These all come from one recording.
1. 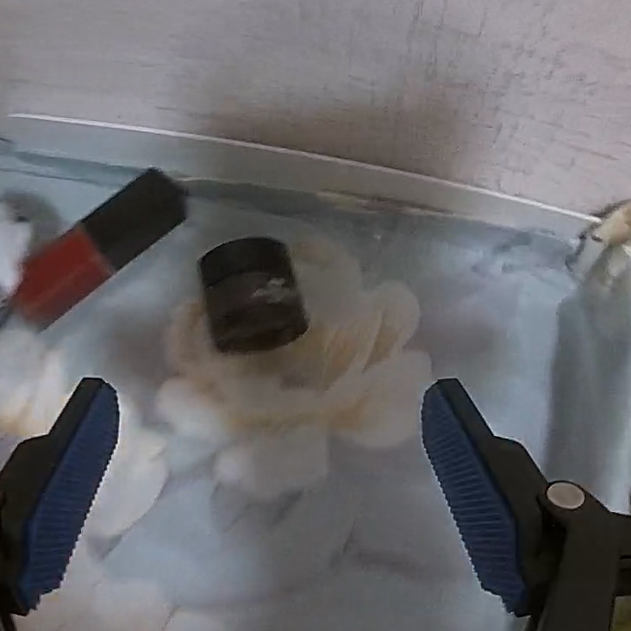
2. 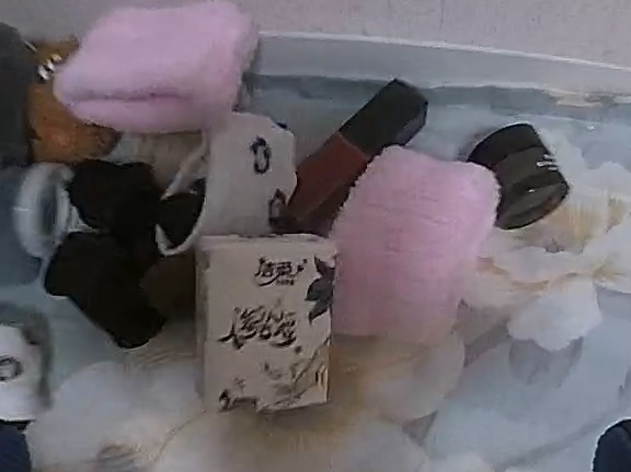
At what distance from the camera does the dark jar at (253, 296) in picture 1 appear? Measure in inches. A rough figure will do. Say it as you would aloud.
seven inches
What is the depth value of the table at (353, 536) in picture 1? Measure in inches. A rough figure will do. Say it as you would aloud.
seven inches
